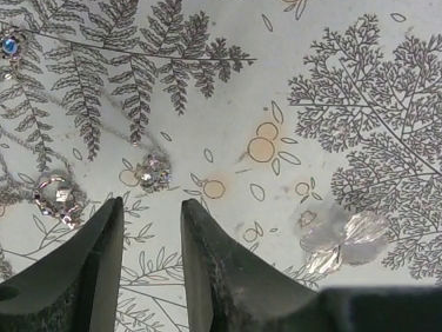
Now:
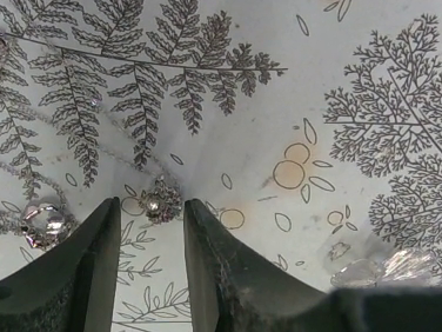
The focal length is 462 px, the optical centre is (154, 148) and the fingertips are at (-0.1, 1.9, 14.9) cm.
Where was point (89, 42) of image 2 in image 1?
[94, 37]
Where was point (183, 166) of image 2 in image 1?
[172, 142]
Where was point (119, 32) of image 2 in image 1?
[118, 29]
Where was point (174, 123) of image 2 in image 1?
[164, 105]
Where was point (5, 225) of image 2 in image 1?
[20, 194]
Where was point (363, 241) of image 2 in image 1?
[328, 210]
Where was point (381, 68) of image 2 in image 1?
[334, 59]
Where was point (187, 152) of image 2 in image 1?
[175, 130]
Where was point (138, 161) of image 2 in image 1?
[133, 138]
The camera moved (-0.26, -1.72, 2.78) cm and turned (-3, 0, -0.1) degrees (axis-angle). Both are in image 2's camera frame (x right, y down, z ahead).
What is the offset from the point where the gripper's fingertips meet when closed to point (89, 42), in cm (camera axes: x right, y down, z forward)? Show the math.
Match in image 1: (94, 37)
Lens distortion: small
With the camera's turn undone = (94, 37) rotated by (3, 0, 0.1) degrees = (93, 11)
Disparity in y = 11 - 42 = -31 px
Pixels from centre = 11 - 148 = -137 px
Depth = (focal length * move down - pixels from centre * move ahead) / disparity = (462 * (-1.72) - (-137) * 2.78) / (-31) = (-794.64 - (-380.86)) / (-31) = -413.78 / (-31) = 13.3 cm
Right of the camera = (x - centre x) * depth / focal length = (89 - 154) * 13.3 / 462 = -1.9 cm
Down from the camera = (y - centre y) * depth / focal length = (42 - 148) * 13.3 / 462 = -3.1 cm
From the fingertips = (right, down, depth) - fingertips = (-1.9, -3.1, 13.3) - (-0.1, 1.9, 14.9) = (-1.8, -5.0, -1.6) cm
Would closing now pinch that exact spot? no
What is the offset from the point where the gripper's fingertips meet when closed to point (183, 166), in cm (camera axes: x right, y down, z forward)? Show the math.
Match in image 1: (172, 142)
Lens distortion: small
With the camera's turn undone = (172, 142) rotated by (3, 0, 0.1) degrees = (172, 118)
Disparity in y = 118 - 166 = -48 px
Pixels from centre = 118 - 148 = -30 px
Depth = (focal length * move down - pixels from centre * move ahead) / disparity = (462 * (-1.72) - (-30) * 2.78) / (-48) = (-794.64 - (-83.4)) / (-48) = -711.24 / (-48) = 14.8 cm
Right of the camera = (x - centre x) * depth / focal length = (183 - 154) * 14.8 / 462 = 0.9 cm
Down from the camera = (y - centre y) * depth / focal length = (166 - 148) * 14.8 / 462 = 0.6 cm
From the fingertips = (right, down, depth) - fingertips = (0.9, 0.6, 14.8) - (-0.1, 1.9, 14.9) = (1.0, -1.3, -0.1) cm
Would closing now pinch that exact spot? maybe
